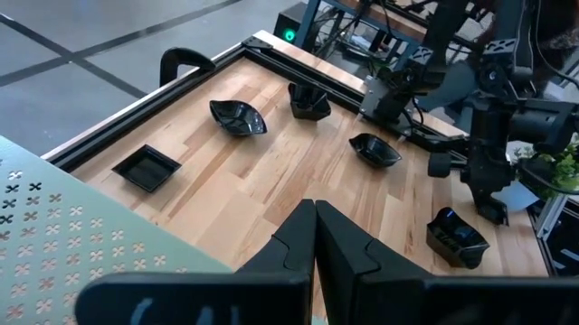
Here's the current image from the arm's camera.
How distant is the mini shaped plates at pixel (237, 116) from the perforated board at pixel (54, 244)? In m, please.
0.369 m
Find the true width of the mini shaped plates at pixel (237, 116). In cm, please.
8.2 cm
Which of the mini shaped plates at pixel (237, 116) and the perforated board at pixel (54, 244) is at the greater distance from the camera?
the mini shaped plates
